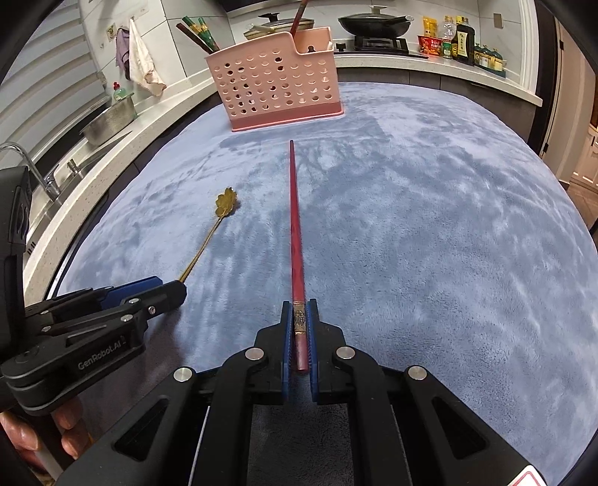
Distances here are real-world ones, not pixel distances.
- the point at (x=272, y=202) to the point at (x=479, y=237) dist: 17.0 centimetres
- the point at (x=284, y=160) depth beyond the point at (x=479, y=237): 10.2 centimetres
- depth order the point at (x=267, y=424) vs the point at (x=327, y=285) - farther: The point at (x=327, y=285)
